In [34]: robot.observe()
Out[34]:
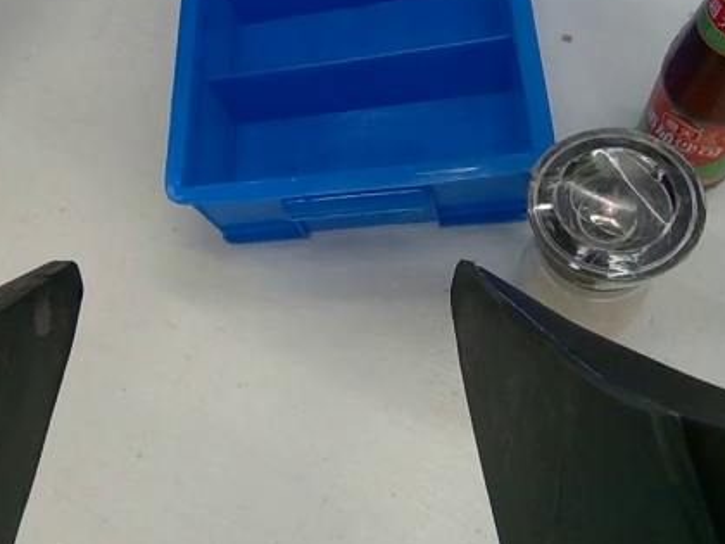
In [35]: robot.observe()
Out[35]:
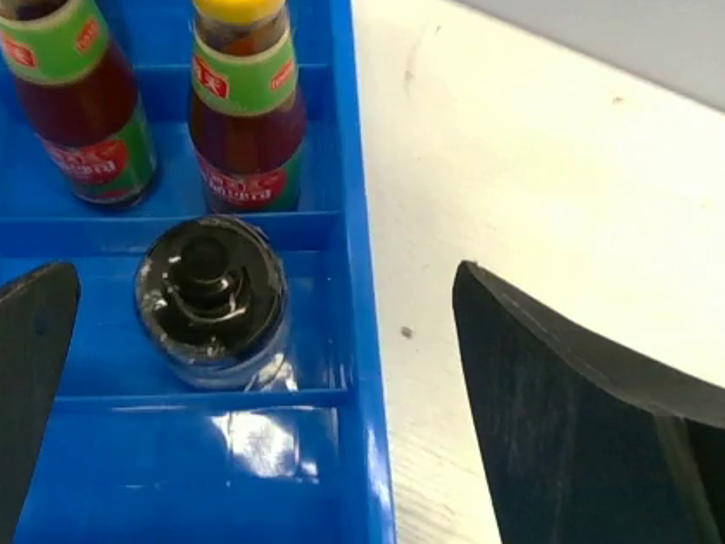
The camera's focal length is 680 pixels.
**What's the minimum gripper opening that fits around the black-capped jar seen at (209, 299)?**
2.1 in.

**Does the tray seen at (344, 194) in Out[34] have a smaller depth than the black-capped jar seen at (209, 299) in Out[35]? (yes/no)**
No.

